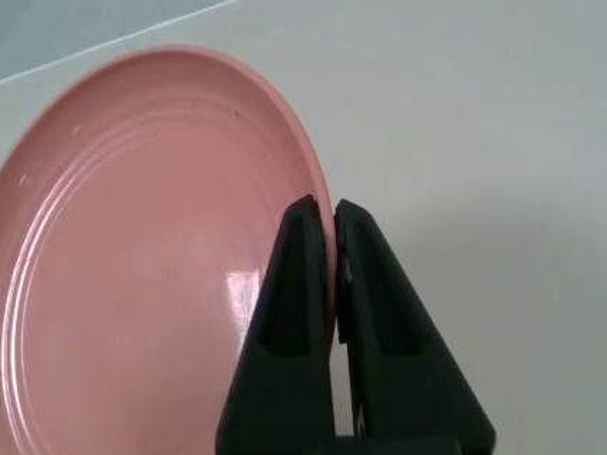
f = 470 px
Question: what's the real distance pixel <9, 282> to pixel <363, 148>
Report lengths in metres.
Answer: 0.248m

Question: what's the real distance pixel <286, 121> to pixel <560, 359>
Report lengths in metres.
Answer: 0.176m

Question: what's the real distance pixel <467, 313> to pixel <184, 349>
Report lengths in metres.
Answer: 0.157m

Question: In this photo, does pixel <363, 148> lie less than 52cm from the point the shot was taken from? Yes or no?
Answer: yes

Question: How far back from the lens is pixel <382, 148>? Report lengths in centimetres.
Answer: 34.6cm

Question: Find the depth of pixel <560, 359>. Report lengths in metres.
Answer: 0.216m

